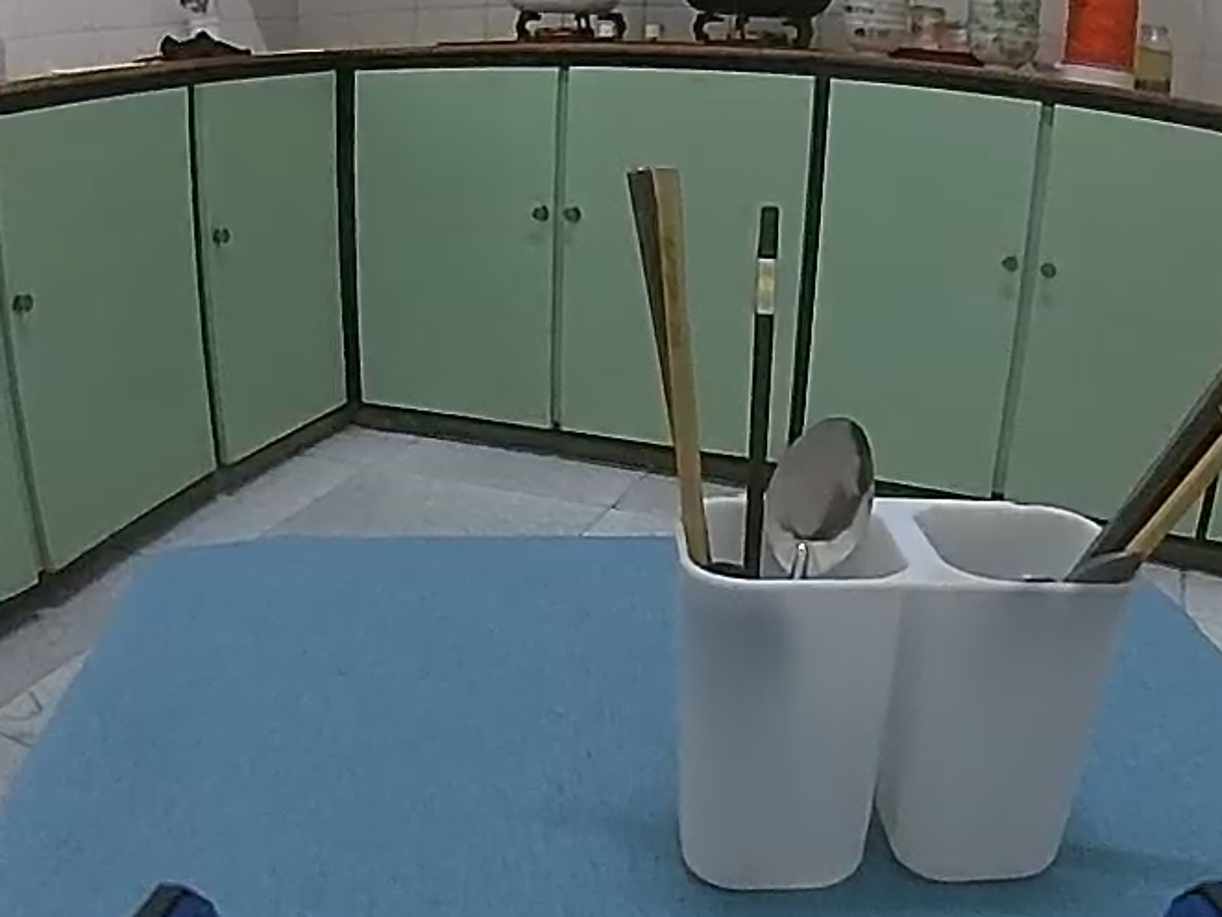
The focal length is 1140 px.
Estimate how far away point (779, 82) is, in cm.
173.1
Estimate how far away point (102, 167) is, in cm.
146.1
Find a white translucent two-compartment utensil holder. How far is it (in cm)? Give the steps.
Location: (782, 664)
Opposite edges: (677, 704), (890, 704)
Span in pixels = 890 - 677 = 213 px
Real span ≈ 6.9 cm
Depth = focal length · real span / span in pixels = 1140 · 6.9 / 213 = 36.9 cm
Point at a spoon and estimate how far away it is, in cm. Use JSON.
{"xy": [825, 472], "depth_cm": 38.4}
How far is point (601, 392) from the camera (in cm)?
209.7
